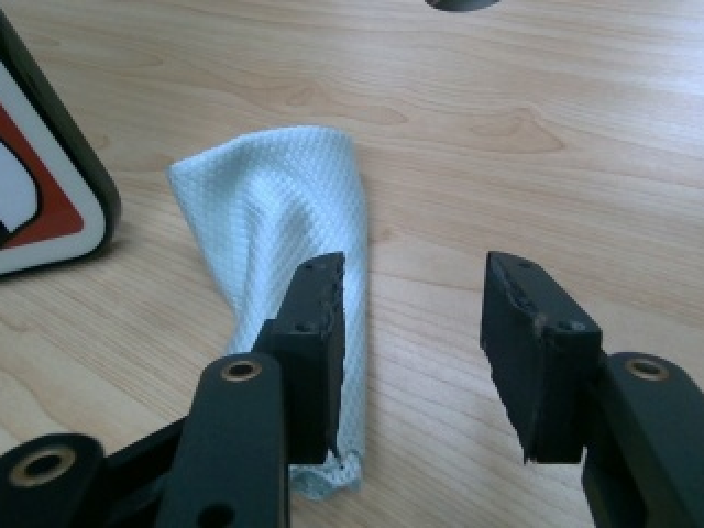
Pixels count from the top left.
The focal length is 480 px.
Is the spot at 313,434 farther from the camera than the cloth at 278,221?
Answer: no
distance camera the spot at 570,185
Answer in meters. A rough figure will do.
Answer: around 0.17 meters
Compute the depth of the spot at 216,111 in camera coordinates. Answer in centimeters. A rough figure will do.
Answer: around 25 centimeters
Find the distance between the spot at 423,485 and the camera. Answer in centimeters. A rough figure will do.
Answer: around 13 centimeters
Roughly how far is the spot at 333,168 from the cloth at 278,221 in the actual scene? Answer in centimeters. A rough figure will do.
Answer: around 3 centimeters
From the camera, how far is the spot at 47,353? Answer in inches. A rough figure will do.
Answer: around 7 inches
